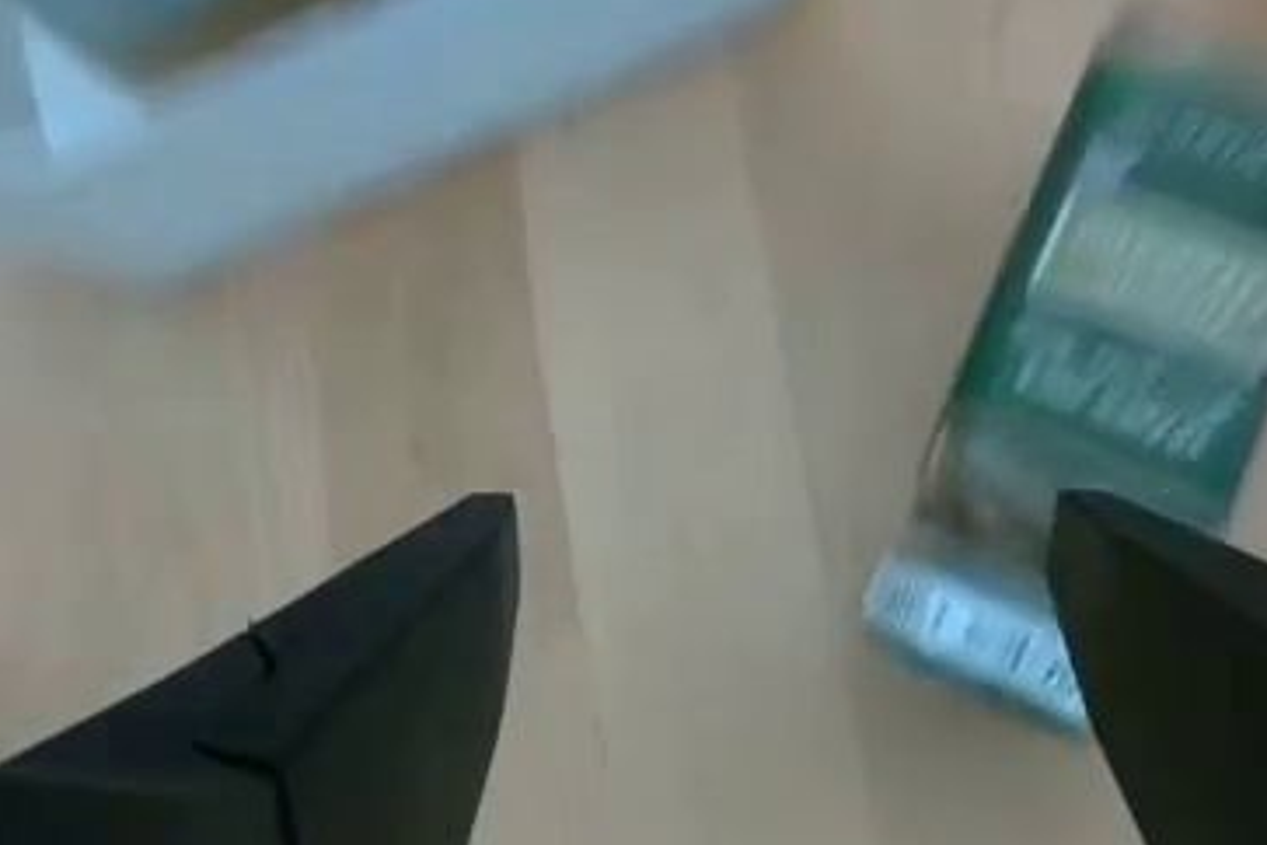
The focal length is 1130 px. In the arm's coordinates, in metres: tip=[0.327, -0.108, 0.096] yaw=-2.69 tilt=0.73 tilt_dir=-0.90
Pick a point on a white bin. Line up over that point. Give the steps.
White bin: at (127, 179)
Spot straight below the gripper: (835, 635)
Gap right in the image ≈ -0.117 m
Gap up in the image ≈ 0.075 m
Image right, in the arm's axes = (cos(yaw), sin(yaw)) = (cos(-2.69), sin(-2.69)) = (-0.900, -0.436)
Image up, in the arm's axes = (-sin(yaw), cos(yaw)) = (0.436, -0.900)
Move = gap right × image right + gap up × image up = -0.117 × (-0.900, -0.436) + 0.075 × (0.436, -0.900) = (0.138, -0.016) m
Goal = tip + move = (0.327, -0.108) + (0.138, -0.016) = (0.465, -0.124) m
Length of the move = √(0.138² + (-0.016)²) = 0.139 m
Lined up to begin with (within 0.02 m)? 0.139 ≥ 0.02, so no
